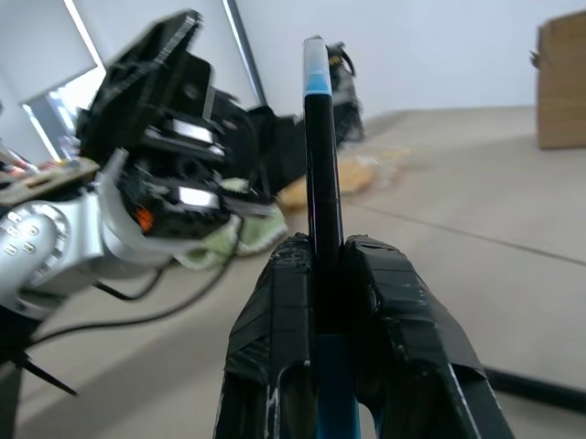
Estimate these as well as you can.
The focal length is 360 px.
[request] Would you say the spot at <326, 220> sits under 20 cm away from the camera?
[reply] yes
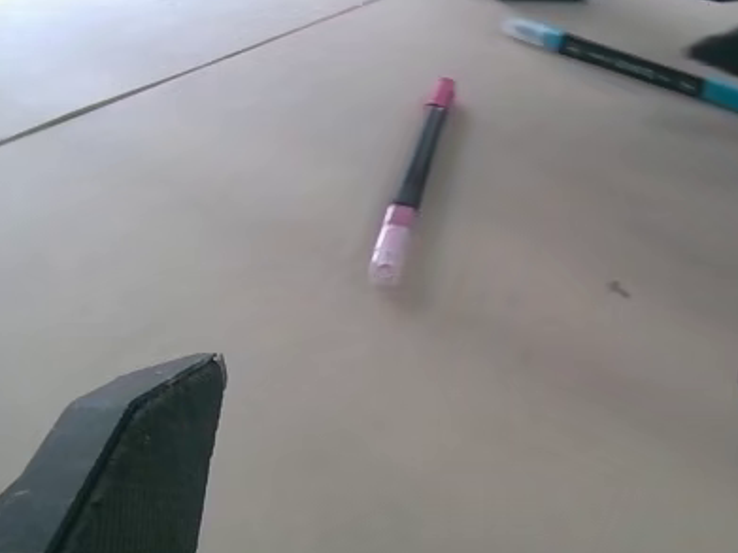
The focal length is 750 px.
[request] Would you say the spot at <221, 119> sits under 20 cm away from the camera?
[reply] no
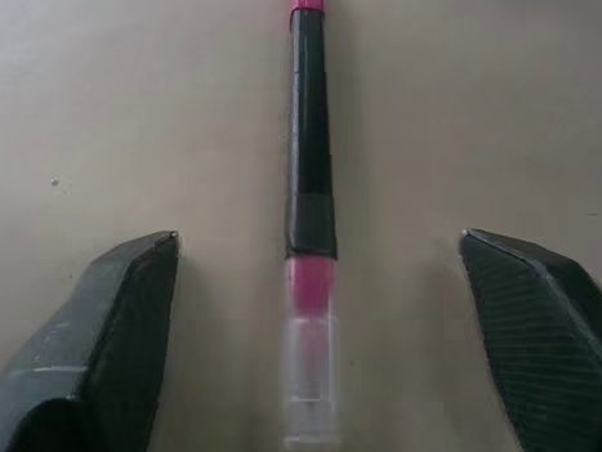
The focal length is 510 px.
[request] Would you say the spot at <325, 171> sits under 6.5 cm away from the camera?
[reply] no
